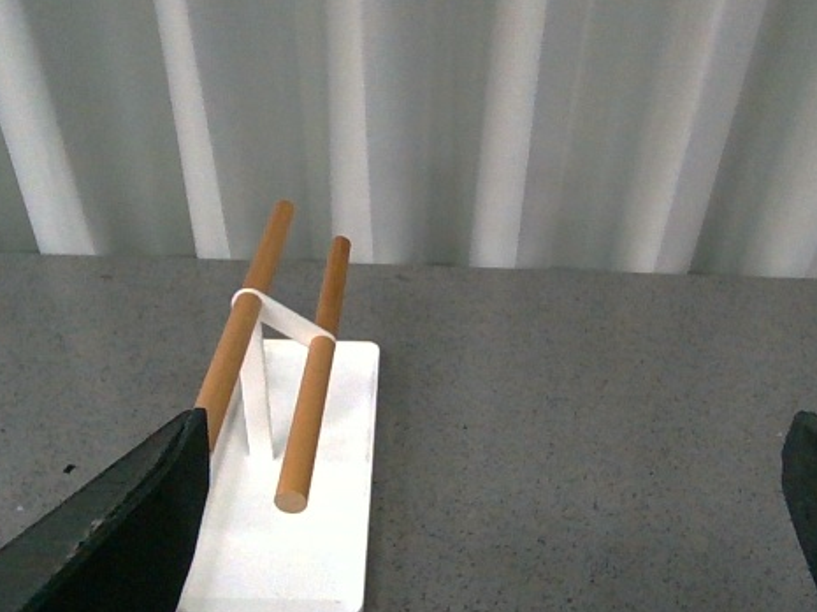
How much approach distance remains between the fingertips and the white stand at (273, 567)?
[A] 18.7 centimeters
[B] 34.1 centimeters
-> A
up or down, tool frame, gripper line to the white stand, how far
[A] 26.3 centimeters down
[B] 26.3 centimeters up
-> A
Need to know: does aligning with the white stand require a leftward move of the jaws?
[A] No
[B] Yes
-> B
